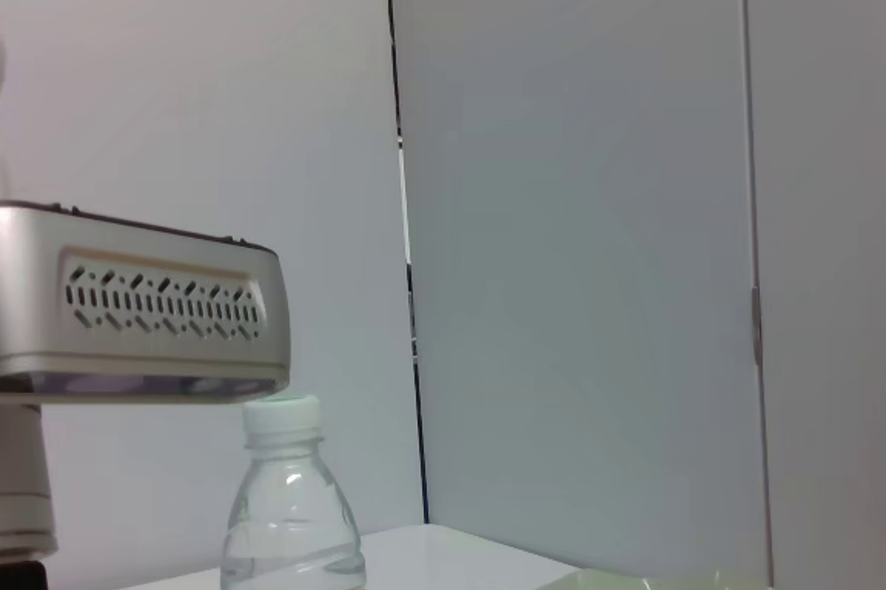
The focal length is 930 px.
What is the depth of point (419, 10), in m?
0.842
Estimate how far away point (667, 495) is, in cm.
65.2
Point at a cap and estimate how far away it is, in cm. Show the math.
Pixel: (276, 421)
Edges: (244, 420), (319, 420)
Size in the image = 319 - 244 = 75 px
Real size: about 3.0 cm
Distance = focal length * real size / size in the image = 930 * 3.0 / 75 = 37.2 cm
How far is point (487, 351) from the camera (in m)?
0.807
